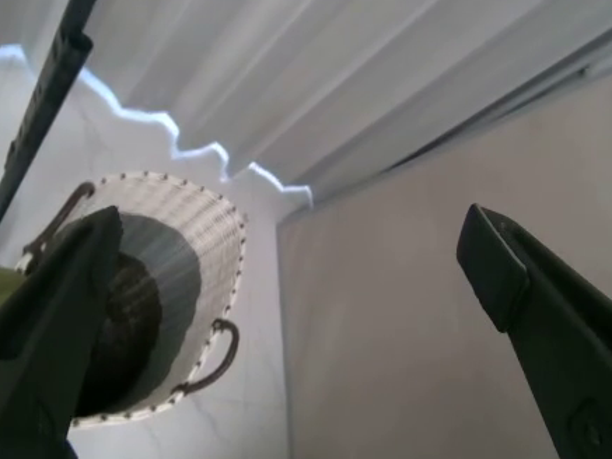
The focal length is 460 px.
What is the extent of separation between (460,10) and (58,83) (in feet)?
3.021

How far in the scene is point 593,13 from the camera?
1090 mm

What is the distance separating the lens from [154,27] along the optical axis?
1058 millimetres

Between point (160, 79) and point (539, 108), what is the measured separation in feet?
3.076

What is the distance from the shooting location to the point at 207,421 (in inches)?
44.18

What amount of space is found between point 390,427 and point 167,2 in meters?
1.121

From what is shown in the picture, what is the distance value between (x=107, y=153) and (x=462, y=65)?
38.20 inches

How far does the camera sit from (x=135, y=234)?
903 mm

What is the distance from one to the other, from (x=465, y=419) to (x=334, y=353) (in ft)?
1.285

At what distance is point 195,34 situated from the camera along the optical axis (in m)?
1.079

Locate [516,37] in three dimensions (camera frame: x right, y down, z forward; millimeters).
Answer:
(497, -460, 1132)

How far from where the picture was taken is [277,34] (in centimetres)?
107.0

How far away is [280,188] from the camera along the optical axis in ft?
5.471

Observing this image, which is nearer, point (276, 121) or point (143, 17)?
point (143, 17)

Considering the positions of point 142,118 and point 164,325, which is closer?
point 164,325

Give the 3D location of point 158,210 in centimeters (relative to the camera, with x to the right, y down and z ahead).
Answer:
(-28.7, -3.7, 85.3)

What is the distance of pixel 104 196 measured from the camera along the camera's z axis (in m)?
0.713

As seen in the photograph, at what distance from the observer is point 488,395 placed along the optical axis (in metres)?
0.971

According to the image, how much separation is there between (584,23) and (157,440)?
1393 mm

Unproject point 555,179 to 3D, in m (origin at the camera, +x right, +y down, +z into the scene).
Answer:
(0.521, -0.105, 1.009)

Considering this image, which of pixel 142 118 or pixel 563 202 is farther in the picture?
pixel 142 118
